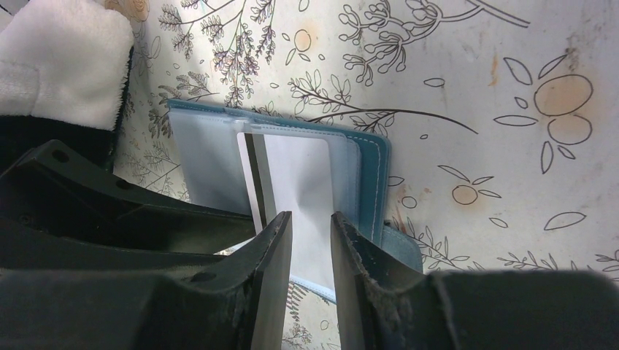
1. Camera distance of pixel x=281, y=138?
Around 152 mm
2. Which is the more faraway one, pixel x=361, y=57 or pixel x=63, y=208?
Pixel x=63, y=208
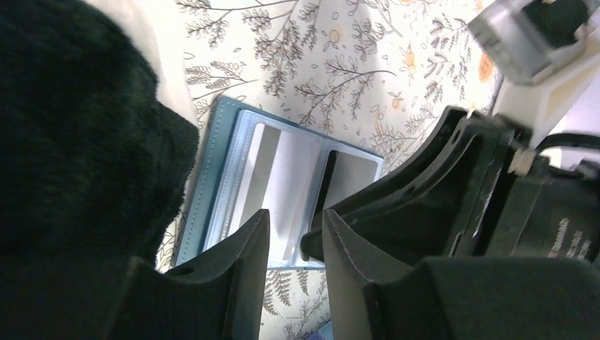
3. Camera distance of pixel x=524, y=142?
Around 128 mm
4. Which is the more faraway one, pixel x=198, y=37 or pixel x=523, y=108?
Pixel x=198, y=37
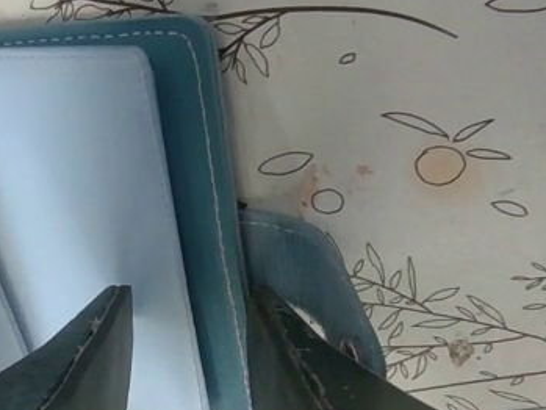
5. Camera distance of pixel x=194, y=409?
Around 165 mm
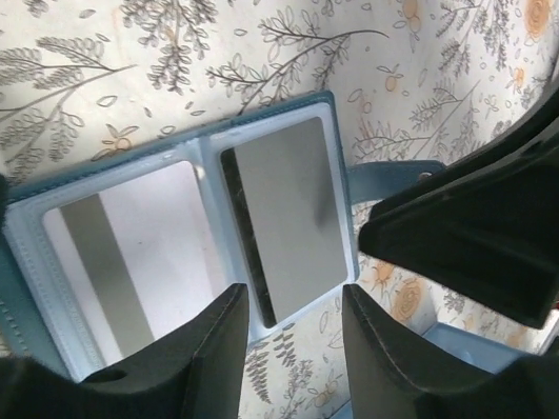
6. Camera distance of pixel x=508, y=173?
Around 160 mm
